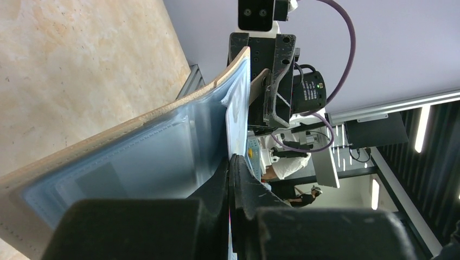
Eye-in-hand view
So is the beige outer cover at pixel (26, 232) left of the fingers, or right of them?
Left
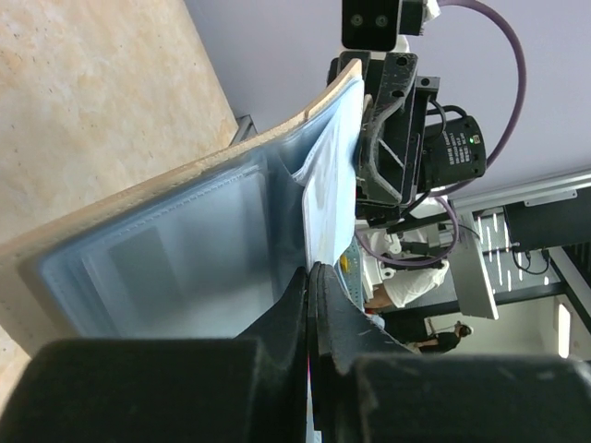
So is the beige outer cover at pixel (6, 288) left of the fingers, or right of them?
Left
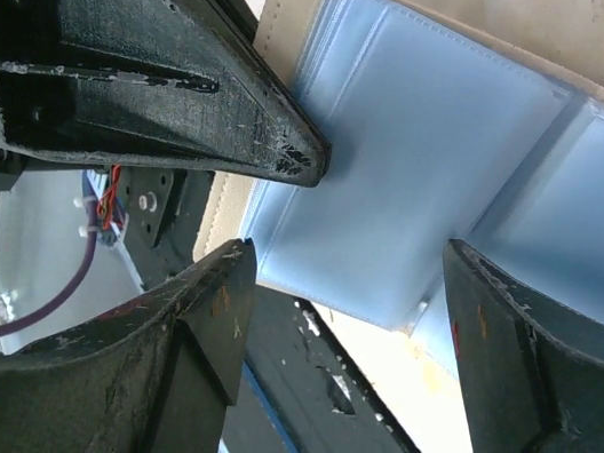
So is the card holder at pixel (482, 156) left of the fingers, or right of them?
Right
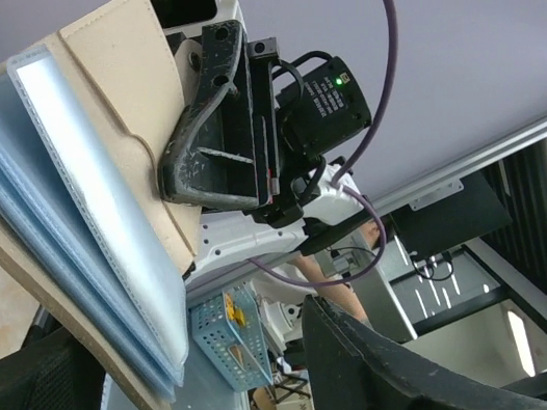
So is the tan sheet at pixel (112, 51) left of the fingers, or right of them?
Left
